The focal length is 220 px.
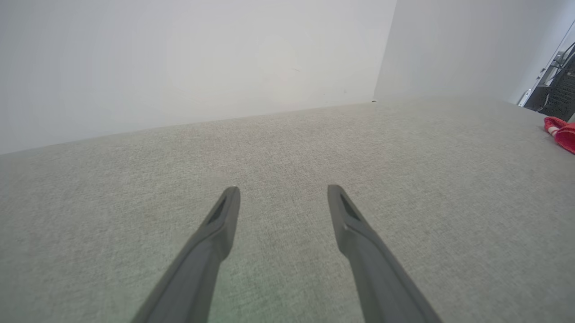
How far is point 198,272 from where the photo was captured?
0.204 feet

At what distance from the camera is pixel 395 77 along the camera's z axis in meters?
0.632

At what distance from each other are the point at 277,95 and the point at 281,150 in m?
0.354

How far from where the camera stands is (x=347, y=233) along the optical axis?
0.252 feet

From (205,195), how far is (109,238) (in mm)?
67

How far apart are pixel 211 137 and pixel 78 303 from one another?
7.10 inches

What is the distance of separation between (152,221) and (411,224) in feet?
0.604

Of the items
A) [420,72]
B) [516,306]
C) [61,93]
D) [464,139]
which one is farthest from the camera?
[420,72]

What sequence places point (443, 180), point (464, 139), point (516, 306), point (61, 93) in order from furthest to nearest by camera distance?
point (61, 93)
point (464, 139)
point (443, 180)
point (516, 306)

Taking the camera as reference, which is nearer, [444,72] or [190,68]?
[190,68]

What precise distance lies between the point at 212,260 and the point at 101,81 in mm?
502

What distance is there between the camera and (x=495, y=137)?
0.272 meters

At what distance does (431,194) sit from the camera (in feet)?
0.588

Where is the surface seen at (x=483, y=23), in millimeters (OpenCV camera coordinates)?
(600, -400, 643)

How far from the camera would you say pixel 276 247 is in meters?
0.138

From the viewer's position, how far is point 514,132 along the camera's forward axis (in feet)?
0.951

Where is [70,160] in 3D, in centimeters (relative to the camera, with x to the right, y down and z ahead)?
(-23.2, 0.8, 22.5)

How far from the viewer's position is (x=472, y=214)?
164 mm

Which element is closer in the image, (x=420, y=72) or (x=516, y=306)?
(x=516, y=306)

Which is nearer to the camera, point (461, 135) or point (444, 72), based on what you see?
point (461, 135)

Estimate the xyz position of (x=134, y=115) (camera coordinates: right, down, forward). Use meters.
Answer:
(-0.325, -0.079, 0.456)

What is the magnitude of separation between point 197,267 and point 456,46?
880 mm

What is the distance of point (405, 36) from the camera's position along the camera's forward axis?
0.578 meters
